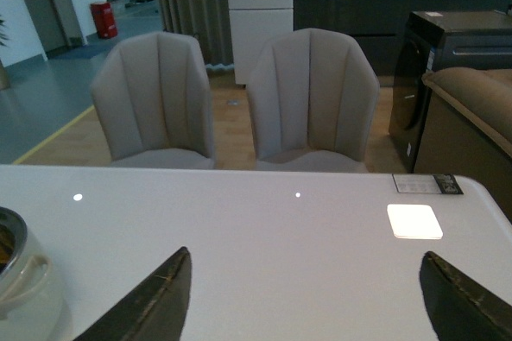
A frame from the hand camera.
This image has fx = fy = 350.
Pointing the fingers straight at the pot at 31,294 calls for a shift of 0.276 metres to the left and 0.220 metres down.
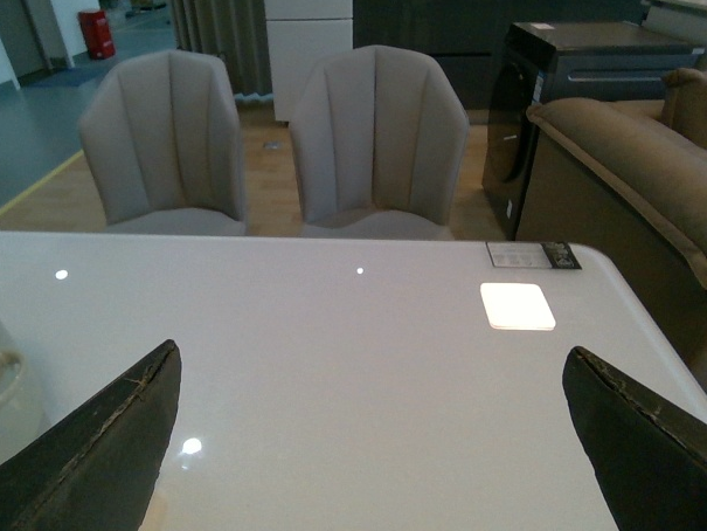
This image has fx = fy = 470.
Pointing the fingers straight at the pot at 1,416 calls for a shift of 0.283 metres to the left and 0.236 metres down.
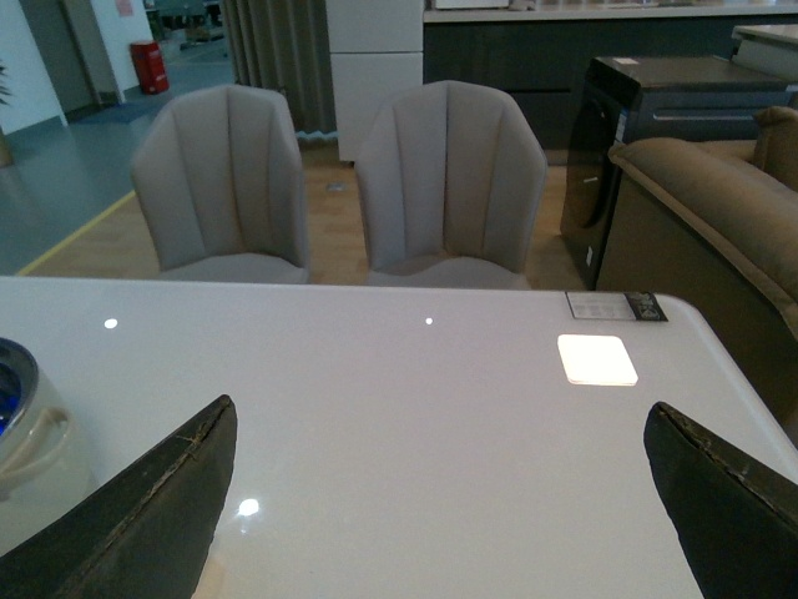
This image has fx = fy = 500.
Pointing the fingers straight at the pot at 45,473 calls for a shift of 0.279 metres to the left and 0.229 metres down.
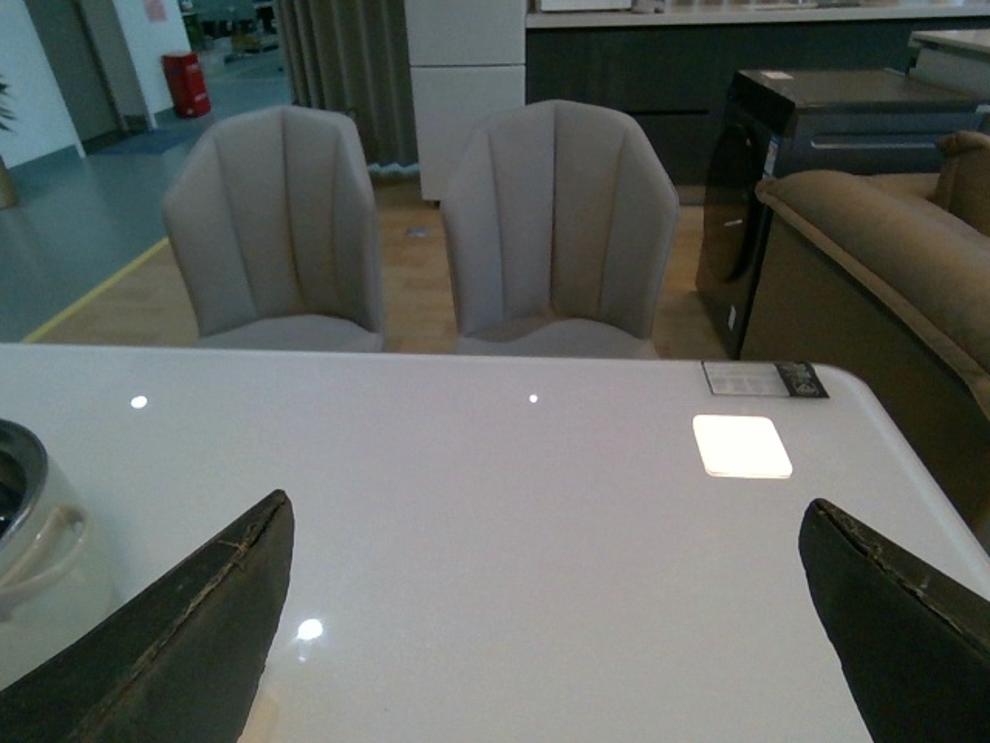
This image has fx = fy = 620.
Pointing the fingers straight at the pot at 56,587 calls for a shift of 0.280 metres to the left and 0.230 metres down.
